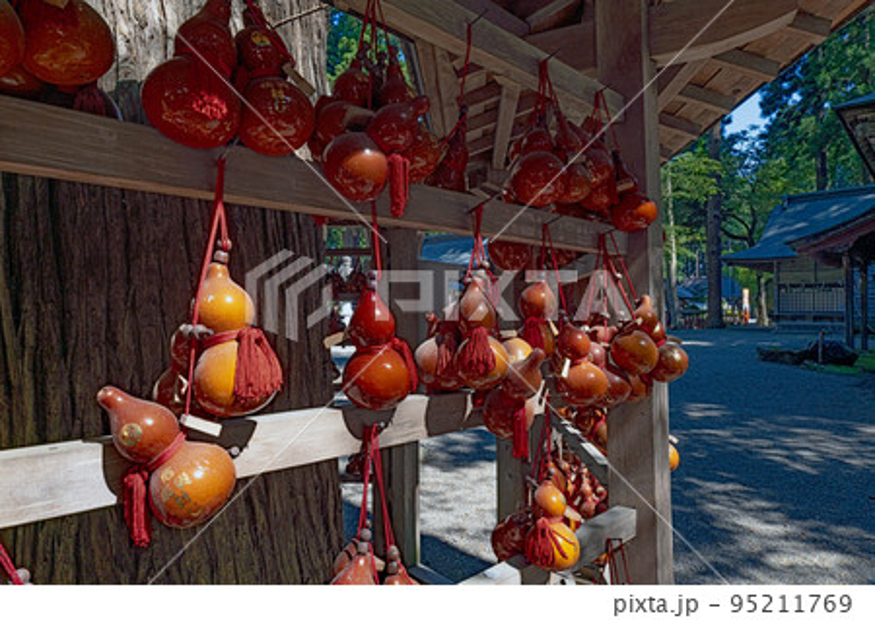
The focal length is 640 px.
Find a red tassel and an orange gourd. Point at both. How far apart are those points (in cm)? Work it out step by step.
Red tassel: at (137, 506), depth ≈ 55.7 cm
Orange gourd: at (179, 469), depth ≈ 55.1 cm
Offset in the image plane ≈ 5.2 cm
Depth offset = 55.7 − 55.1 = 0.6 cm
Straight-line distance = √(offset in the image plane² + depth offset²) = √(5.2² + 0.6²) = 5.2 cm
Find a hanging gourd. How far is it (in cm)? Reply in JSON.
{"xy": [220, 341], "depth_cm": 57.6}
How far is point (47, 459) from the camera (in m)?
0.551
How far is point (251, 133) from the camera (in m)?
0.610
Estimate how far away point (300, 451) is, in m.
0.680
